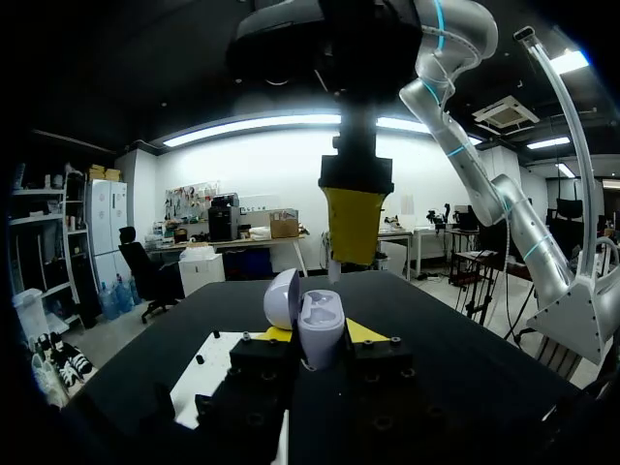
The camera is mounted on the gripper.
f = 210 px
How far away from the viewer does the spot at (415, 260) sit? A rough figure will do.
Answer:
Approximately 3.07 m.
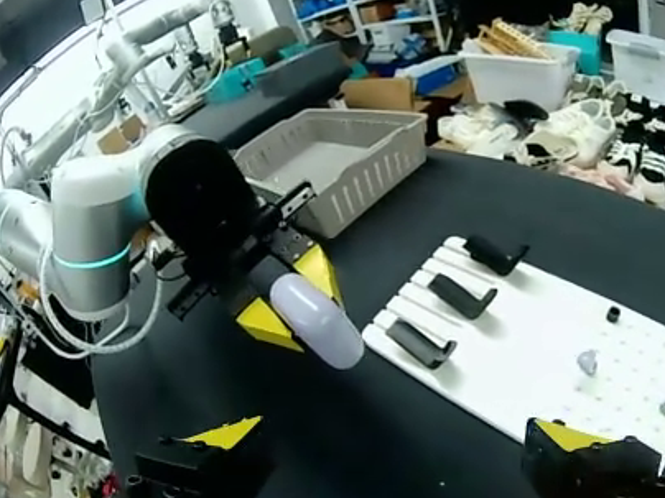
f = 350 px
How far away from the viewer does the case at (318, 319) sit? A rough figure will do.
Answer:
Approximately 0.15 m.
